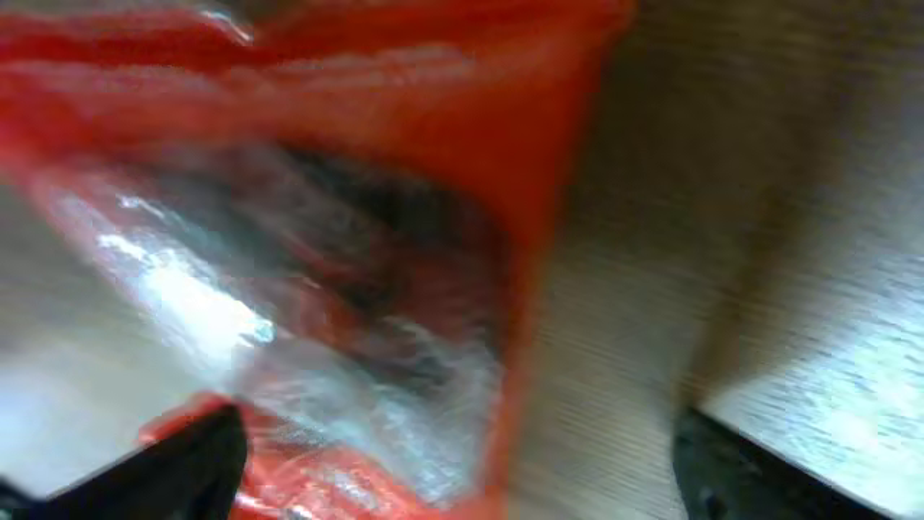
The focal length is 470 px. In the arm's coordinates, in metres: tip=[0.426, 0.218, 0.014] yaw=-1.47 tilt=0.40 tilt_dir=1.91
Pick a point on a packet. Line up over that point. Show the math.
Packet: pixel (332, 247)
Spot straight below the gripper: (493, 358)
Offset right in the picture ≈ -0.041 m
Offset up in the picture ≈ 0.023 m
Picture right, in the arm's axes = (cos(yaw), sin(yaw)) = (cos(-1.47), sin(-1.47)) = (0.101, -0.995)
Picture up, in the arm's axes = (-sin(yaw), cos(yaw)) = (0.995, 0.101)
Move = offset right * picture right + offset up * picture up = -0.041 * (0.101, -0.995) + 0.023 * (0.995, 0.101) = (0.019, 0.043) m
Goal = tip + move = (0.426, 0.218) + (0.019, 0.043) = (0.445, 0.261) m
Length of the move = sqrt(0.019^2 + 0.043^2) = 0.047 m
Lined up before moving (within 0.02 m)? 0.047 >= 0.02, so no
